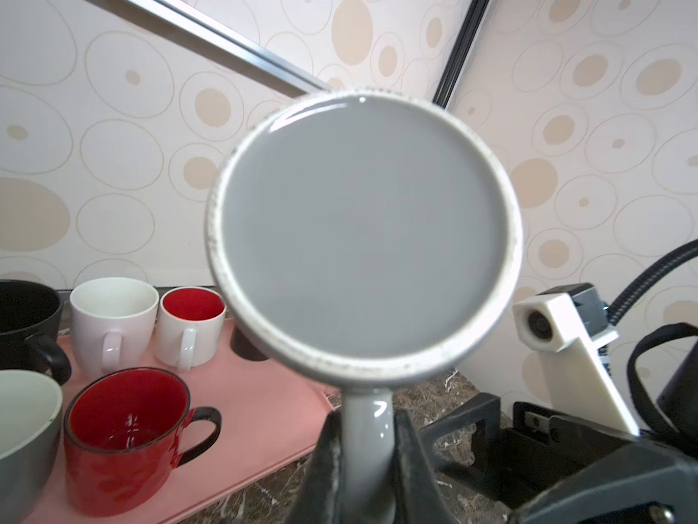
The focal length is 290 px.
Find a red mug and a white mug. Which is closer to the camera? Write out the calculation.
Red mug: pixel (129, 415), depth ≈ 29.9 cm
White mug: pixel (112, 302), depth ≈ 36.7 cm
Compare the depths: 29.9 < 36.7
Closer: red mug
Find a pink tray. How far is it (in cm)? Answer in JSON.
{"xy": [275, 408], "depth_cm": 41.8}
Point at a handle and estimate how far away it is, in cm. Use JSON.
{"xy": [39, 341], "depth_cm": 27.4}
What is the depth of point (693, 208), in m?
0.49
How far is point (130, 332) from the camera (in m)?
0.33
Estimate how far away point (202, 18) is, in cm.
42.2
